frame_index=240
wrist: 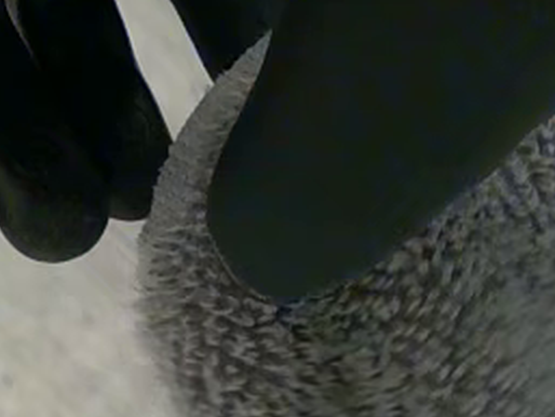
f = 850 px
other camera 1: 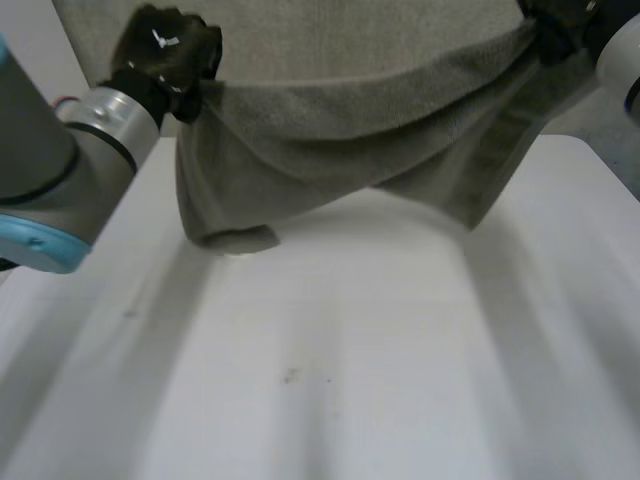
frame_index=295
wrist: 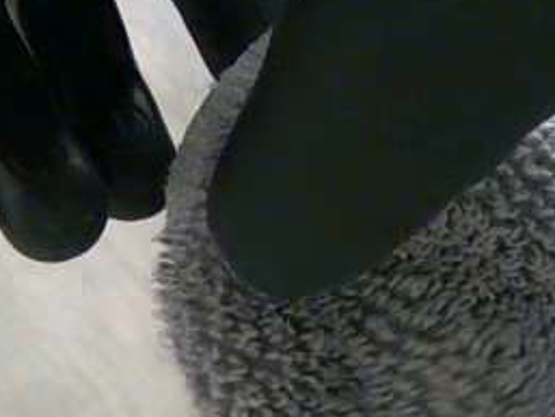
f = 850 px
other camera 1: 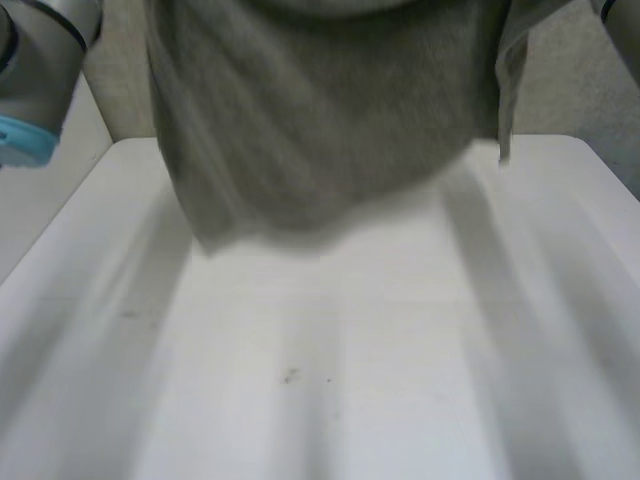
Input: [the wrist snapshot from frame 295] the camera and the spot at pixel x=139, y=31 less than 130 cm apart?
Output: Yes.
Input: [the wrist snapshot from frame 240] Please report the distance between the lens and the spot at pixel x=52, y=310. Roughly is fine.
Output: Roughly 57 cm.
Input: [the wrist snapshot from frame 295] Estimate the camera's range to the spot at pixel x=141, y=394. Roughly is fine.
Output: Its depth is about 56 cm.
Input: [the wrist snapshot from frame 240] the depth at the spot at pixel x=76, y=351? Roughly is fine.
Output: Depth: 57 cm.
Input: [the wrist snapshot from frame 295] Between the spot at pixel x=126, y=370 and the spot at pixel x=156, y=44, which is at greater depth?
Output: The spot at pixel x=156, y=44 is more distant.
